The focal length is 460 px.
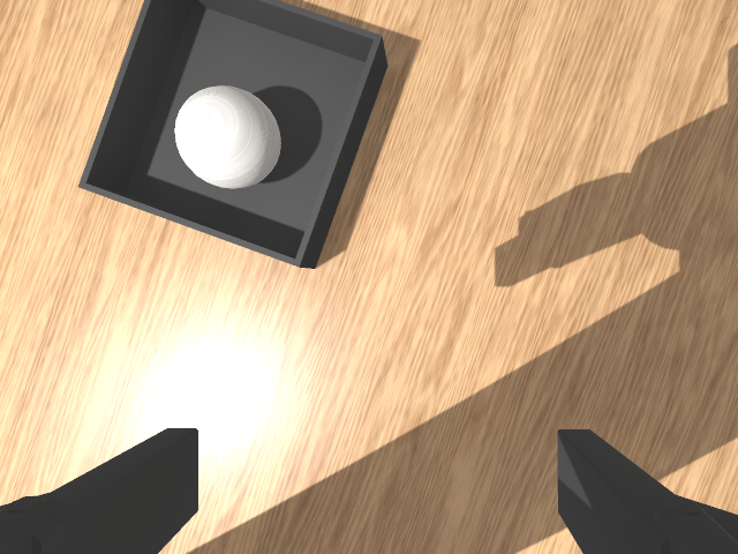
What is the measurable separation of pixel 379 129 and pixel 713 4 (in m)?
0.223

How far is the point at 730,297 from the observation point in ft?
0.865

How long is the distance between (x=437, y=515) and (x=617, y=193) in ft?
0.764

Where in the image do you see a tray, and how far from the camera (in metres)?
(266, 65), 0.300 metres

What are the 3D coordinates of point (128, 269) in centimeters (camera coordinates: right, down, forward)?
(-15.5, -0.5, 31.5)

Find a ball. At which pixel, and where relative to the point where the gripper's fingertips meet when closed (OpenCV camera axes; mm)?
(227, 136), offset (-75, -122, 130)

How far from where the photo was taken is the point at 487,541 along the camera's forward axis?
282 mm

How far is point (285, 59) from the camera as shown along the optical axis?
11.77 inches

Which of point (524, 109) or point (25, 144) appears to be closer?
point (524, 109)

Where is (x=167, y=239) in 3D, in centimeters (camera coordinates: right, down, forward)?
(-12.9, -2.4, 31.1)

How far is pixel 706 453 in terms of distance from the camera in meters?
0.265

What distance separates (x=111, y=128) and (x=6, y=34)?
12.5cm

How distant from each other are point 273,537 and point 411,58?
0.319 meters

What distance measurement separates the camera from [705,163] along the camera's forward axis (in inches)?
10.48

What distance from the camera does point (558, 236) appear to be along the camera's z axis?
0.278 m

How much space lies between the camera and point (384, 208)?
29.3cm

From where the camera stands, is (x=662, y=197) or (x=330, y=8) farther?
(x=330, y=8)

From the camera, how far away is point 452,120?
0.287 metres
